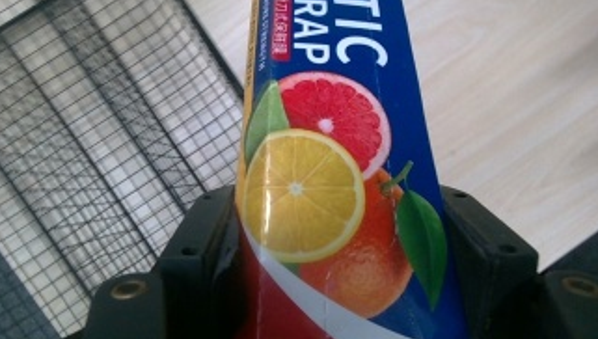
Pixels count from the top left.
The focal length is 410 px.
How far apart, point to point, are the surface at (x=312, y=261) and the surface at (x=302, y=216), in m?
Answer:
0.009 m
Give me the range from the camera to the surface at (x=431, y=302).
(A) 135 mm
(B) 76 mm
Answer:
(B) 76 mm
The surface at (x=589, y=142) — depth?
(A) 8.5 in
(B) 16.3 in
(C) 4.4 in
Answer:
(B) 16.3 in
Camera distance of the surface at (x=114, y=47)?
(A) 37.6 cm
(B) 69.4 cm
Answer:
(A) 37.6 cm
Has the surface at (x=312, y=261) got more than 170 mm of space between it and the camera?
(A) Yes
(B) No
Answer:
(B) No
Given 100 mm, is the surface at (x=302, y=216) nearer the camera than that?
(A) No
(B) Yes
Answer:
(B) Yes
